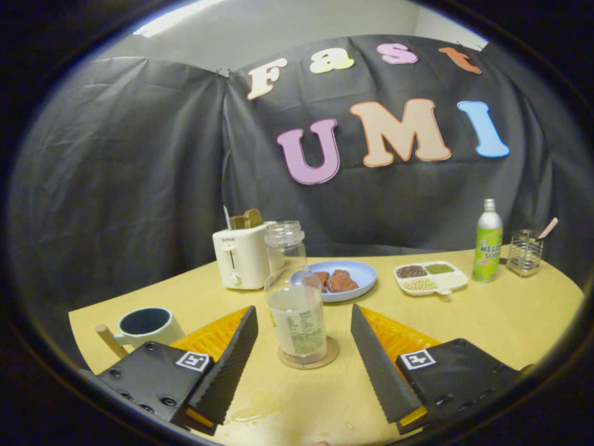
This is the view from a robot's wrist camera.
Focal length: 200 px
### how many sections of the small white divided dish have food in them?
Three

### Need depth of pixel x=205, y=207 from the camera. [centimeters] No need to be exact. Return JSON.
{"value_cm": 99}

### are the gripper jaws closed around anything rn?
No, they're open

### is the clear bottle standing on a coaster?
Yes, a round one

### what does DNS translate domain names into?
IP addresses

